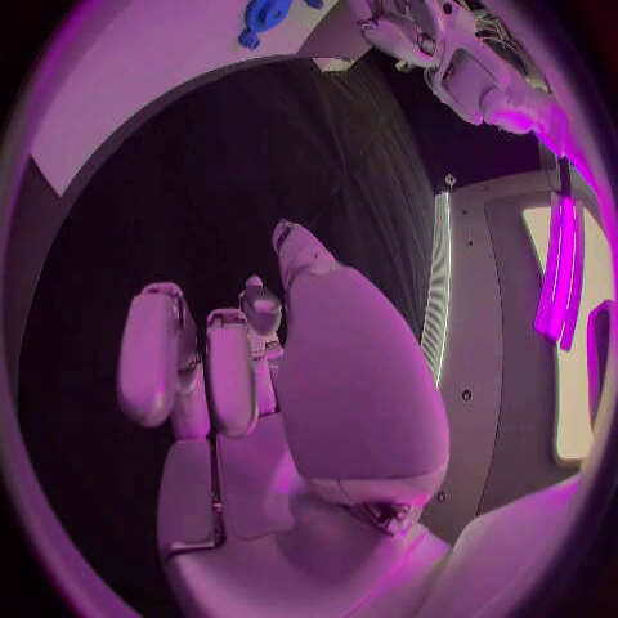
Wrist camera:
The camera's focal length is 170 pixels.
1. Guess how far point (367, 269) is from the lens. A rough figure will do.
38 inches
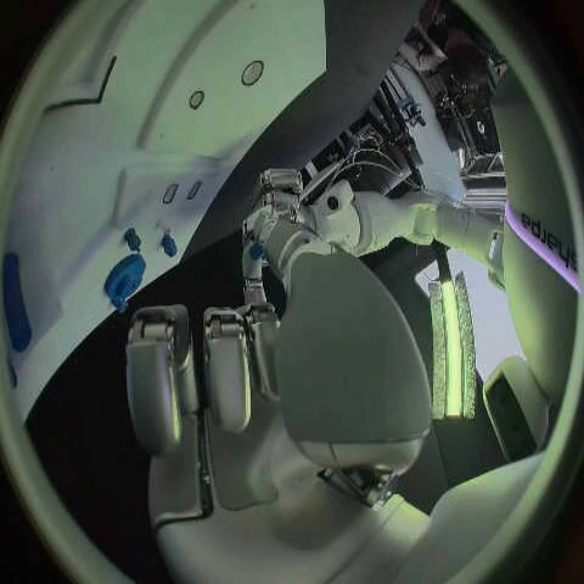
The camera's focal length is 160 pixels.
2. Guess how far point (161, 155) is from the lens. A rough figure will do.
3 inches
